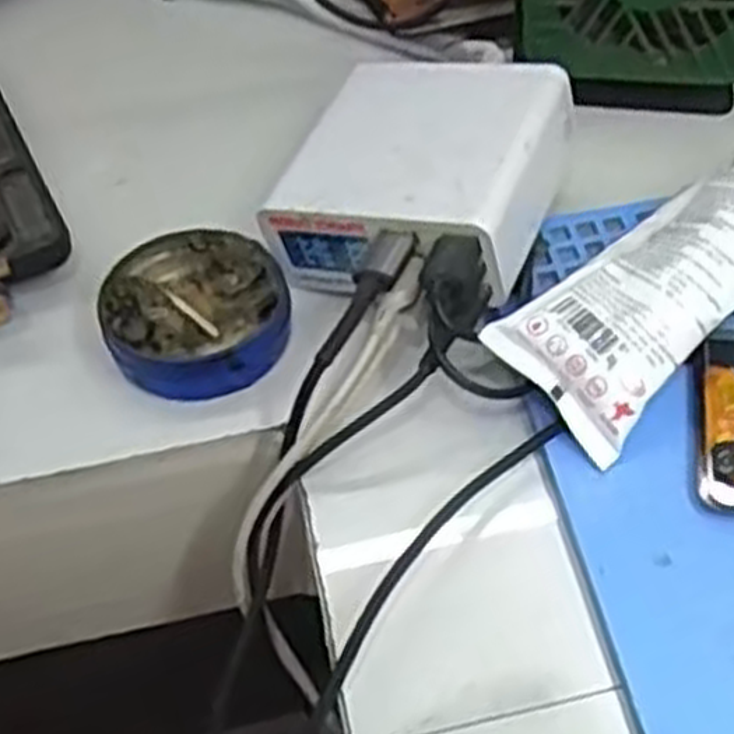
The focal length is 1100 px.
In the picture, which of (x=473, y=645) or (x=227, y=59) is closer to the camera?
(x=473, y=645)

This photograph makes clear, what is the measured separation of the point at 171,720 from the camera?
1.512 feet

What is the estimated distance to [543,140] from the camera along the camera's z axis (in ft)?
1.25

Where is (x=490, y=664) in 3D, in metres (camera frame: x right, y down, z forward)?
(0.036, 0.086, 0.314)

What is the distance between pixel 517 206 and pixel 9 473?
0.18m

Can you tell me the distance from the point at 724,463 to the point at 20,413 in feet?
0.75

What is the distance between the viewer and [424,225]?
1.169 ft

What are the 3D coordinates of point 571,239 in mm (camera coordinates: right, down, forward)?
(75, -46, 401)

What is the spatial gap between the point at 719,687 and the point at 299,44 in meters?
0.32

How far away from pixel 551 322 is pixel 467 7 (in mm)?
211

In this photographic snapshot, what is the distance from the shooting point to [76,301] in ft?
1.34

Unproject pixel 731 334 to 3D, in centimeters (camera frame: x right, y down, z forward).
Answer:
(12.4, -1.1, 36.4)

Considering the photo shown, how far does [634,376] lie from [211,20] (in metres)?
0.28

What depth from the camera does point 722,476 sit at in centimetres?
32.8

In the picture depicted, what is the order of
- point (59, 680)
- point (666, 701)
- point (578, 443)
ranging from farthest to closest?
point (59, 680)
point (578, 443)
point (666, 701)

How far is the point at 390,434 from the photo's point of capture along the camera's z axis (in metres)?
0.36

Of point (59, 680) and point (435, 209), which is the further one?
point (59, 680)

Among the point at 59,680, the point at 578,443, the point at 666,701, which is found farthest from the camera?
the point at 59,680

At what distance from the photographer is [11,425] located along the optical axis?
1.221 ft

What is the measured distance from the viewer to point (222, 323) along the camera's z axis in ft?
1.27

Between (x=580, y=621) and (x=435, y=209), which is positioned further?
(x=435, y=209)

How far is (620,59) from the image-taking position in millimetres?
440

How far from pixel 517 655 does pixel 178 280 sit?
0.18 m
